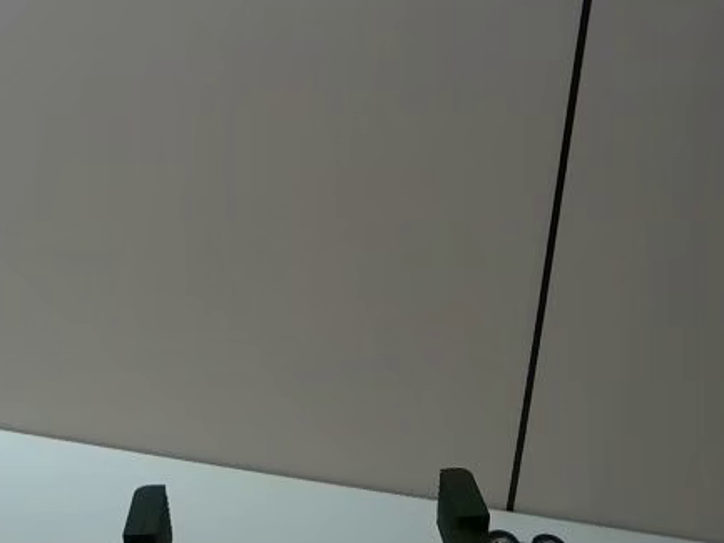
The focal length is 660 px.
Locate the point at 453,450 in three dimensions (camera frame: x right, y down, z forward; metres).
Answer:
(0.058, 0.115, 0.425)

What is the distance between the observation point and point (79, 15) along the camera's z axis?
0.38 metres

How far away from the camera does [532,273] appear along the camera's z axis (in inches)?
15.13

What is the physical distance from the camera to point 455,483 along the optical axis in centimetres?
15.5

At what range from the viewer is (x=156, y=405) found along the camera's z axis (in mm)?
454

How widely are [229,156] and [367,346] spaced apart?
144 mm

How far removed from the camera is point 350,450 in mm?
438

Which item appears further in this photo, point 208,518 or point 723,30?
point 208,518

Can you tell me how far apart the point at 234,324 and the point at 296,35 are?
0.594 ft

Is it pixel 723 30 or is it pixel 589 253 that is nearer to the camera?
pixel 723 30

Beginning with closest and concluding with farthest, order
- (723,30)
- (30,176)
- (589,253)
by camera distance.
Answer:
(723,30) → (589,253) → (30,176)

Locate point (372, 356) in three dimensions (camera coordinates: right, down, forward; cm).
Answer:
(0.6, 5.4, 41.5)

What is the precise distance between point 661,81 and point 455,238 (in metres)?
0.13

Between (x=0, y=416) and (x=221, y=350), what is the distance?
202mm

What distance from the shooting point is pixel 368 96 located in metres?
0.37

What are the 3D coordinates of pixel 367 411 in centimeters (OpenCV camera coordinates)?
(0.3, 9.1, 42.7)

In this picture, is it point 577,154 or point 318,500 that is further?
point 318,500

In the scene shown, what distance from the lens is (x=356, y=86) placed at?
369mm

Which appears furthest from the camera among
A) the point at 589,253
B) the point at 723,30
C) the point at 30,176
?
the point at 30,176

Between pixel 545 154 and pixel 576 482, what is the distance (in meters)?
0.20

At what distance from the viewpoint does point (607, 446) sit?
40.7 cm

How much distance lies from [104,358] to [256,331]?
0.391 ft

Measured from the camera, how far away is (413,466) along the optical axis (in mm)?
433
